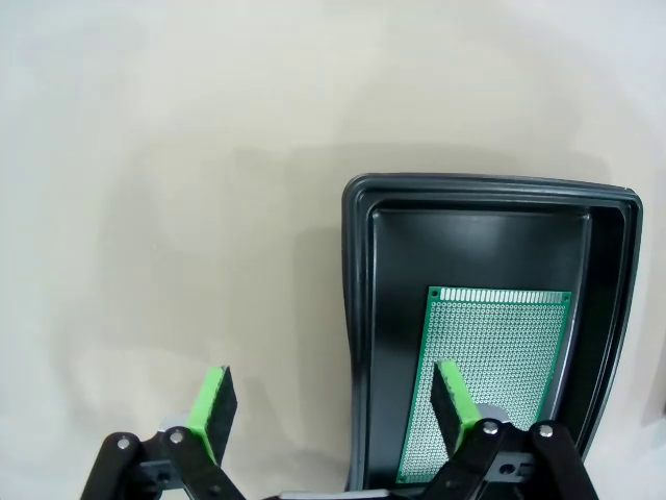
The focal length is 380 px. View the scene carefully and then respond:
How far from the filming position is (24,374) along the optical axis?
174 millimetres

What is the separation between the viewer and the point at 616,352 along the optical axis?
14.5 centimetres

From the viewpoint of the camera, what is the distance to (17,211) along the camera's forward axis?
15.6 centimetres

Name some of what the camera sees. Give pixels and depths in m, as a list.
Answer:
- bare desk (156, 207): 0.160 m
- BCB (501, 364): 0.177 m

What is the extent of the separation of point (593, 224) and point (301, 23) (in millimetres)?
173

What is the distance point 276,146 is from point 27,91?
15.3 centimetres

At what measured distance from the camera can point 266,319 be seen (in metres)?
0.170

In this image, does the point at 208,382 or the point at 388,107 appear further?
the point at 388,107

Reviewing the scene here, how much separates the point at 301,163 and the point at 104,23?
0.132 meters

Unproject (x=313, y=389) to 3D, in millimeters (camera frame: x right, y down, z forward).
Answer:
(-10, 66, 178)

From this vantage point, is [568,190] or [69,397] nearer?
[568,190]

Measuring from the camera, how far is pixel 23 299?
6.50 inches

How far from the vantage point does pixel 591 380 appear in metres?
0.158

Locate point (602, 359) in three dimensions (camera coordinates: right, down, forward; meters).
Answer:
(0.136, 0.053, 0.152)

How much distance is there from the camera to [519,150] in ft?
0.525

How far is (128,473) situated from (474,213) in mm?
166

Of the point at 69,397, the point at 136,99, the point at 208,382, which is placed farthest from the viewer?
the point at 69,397

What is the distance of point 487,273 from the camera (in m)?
0.168
